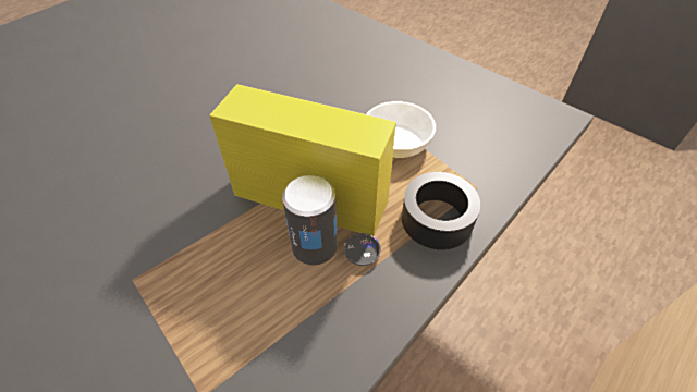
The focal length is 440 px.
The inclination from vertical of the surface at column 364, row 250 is 90 deg.
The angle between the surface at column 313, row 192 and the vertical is 90 deg.
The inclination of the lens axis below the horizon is 50 deg.
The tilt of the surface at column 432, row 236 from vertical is 0 deg.
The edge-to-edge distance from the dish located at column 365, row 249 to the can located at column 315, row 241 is 0.010 m.
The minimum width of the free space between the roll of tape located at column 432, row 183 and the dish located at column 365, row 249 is 0.049 m.
